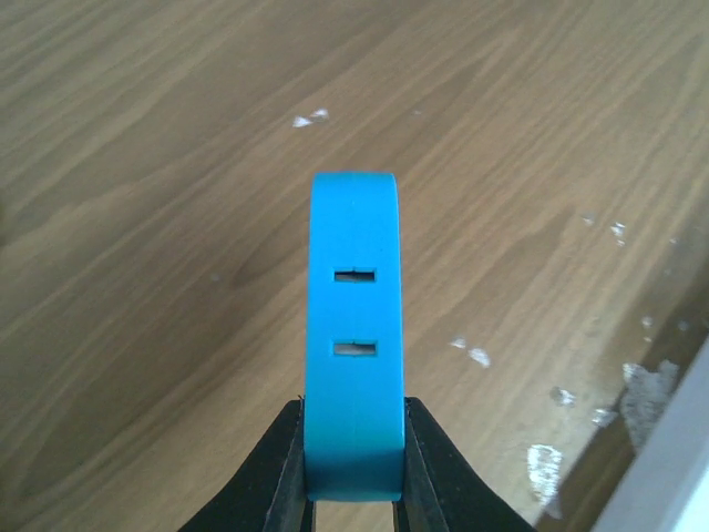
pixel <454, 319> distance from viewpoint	17.8 cm
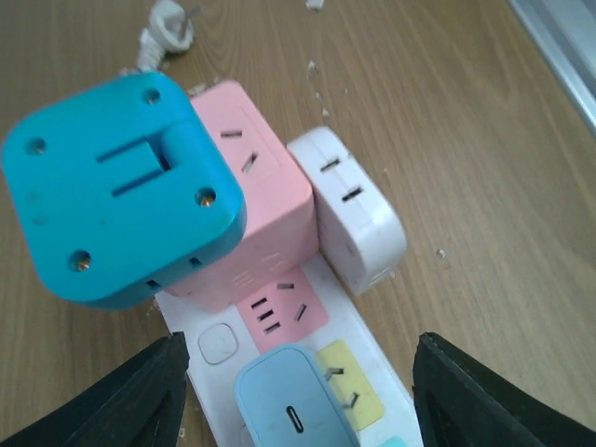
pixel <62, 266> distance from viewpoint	9.3 cm
